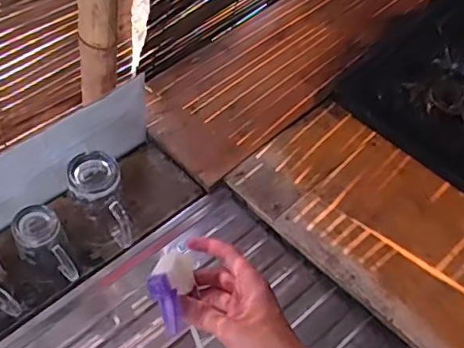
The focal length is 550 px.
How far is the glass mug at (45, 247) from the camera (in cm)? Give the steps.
Endpoints: (25, 207), (62, 287)
Actual size ≈ 11.4 cm
Size in pixels = √((62 - 25)² + (287 - 207)²) = 88 px
Depth = focal length × actual size / size in pixels = 550 × 11.4 / 88 = 71.2 cm
